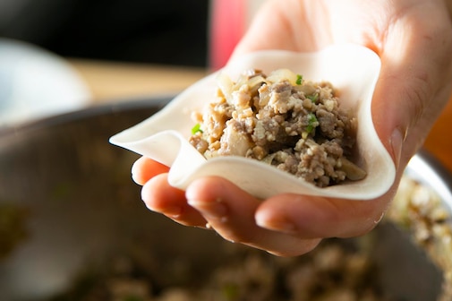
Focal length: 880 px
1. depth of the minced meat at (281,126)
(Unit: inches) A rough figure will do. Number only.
11
